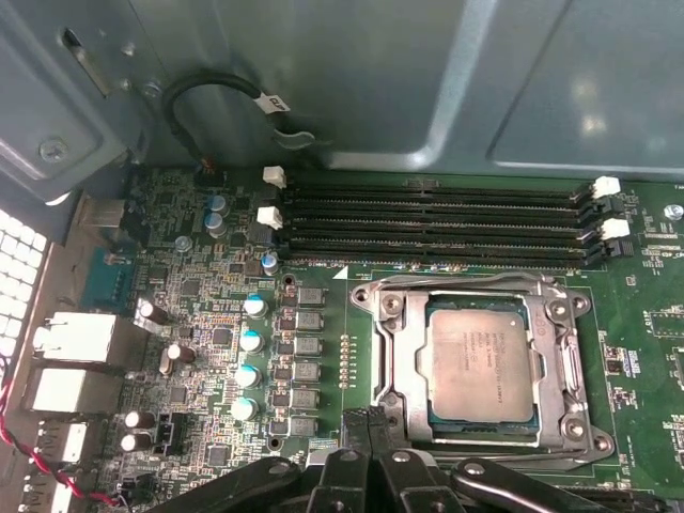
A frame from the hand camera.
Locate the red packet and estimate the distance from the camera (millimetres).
can't see any red packet

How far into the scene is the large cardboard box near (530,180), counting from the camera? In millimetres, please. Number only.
not visible

